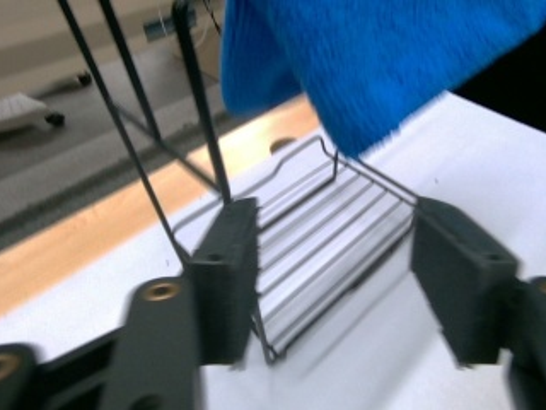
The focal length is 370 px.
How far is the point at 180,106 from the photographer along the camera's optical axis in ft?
5.516

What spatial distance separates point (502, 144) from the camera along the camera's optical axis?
1.510 feet

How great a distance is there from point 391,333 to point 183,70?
1.863m

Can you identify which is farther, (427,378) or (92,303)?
(92,303)

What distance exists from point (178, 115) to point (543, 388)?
5.547 feet

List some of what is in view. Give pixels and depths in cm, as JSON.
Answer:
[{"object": "rack", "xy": [319, 248], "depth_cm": 36.3}]

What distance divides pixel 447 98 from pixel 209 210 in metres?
0.395

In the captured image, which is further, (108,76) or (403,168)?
(108,76)

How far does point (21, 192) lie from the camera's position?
4.427 ft

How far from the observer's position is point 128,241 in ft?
1.253

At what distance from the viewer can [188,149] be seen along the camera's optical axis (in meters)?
1.477

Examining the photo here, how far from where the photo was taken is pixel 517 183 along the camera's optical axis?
410 millimetres

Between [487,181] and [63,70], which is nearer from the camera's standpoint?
[487,181]

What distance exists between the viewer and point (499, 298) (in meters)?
0.068

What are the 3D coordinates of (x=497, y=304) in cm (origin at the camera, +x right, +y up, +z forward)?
(4.4, -1.9, 6.9)

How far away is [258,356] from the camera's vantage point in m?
0.294

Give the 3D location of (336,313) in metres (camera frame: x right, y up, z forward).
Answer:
(0.055, -0.093, 0.315)

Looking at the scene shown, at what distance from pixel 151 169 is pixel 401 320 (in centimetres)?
123.2
